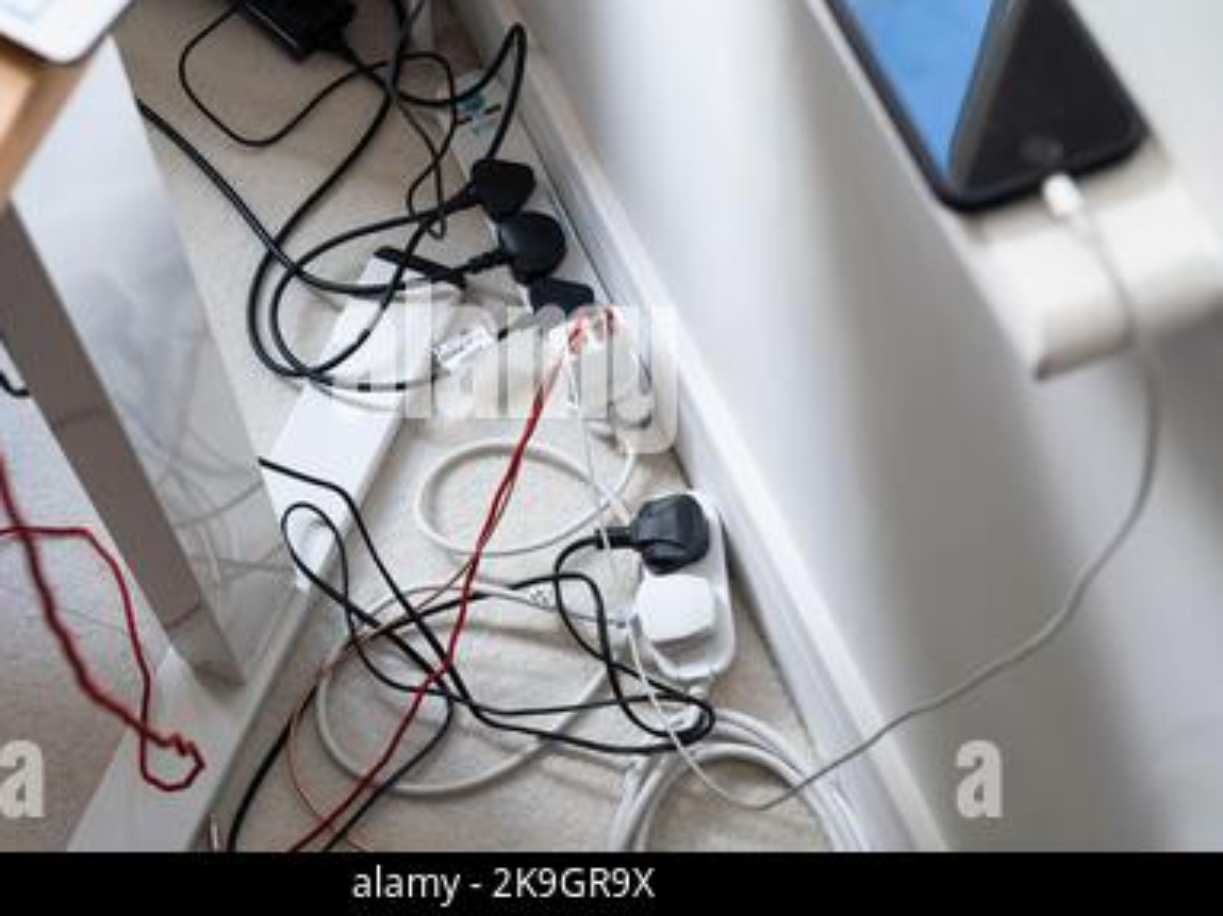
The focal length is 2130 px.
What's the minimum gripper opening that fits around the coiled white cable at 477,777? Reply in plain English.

The coiled white cable at 477,777 measures 0.21 m across.

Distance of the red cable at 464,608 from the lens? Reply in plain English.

The red cable at 464,608 sits 1.58 m from the camera.

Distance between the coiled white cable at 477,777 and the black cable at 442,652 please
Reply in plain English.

The coiled white cable at 477,777 and the black cable at 442,652 are 0.10 m apart.

